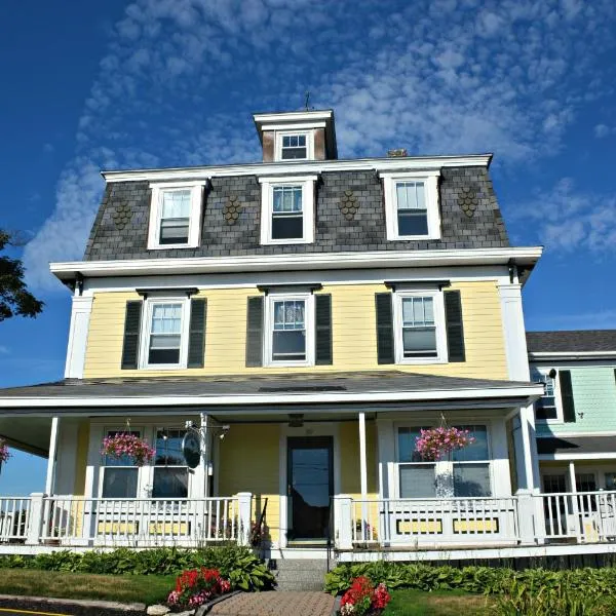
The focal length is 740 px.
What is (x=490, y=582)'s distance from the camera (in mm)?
11164

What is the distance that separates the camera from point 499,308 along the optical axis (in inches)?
640

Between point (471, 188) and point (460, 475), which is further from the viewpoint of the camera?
point (471, 188)

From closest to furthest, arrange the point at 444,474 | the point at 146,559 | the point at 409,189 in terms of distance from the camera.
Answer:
the point at 146,559, the point at 444,474, the point at 409,189

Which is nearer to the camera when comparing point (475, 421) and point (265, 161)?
point (475, 421)

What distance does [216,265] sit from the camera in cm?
1662

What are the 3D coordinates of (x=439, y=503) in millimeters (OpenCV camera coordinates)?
(2478, 3674, 13961)

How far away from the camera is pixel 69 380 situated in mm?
16172

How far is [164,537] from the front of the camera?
13312mm

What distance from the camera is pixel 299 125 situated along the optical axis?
1991cm

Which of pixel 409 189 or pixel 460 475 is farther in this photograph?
pixel 409 189

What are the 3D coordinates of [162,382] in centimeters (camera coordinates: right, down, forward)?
(-309, 158, 1581)

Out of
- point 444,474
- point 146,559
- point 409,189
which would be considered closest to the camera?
point 146,559

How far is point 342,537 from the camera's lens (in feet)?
41.7

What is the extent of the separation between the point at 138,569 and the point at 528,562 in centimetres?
662

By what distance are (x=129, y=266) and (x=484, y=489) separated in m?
8.98

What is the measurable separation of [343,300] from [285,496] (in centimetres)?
444

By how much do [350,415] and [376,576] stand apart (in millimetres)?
4079

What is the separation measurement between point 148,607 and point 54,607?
1.23 metres

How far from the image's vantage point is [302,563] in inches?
519

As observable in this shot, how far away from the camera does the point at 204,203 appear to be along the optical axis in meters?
18.0

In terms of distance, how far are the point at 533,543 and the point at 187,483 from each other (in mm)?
6765

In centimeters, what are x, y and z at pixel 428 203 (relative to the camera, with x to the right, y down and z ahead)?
(283, -244, 1741)
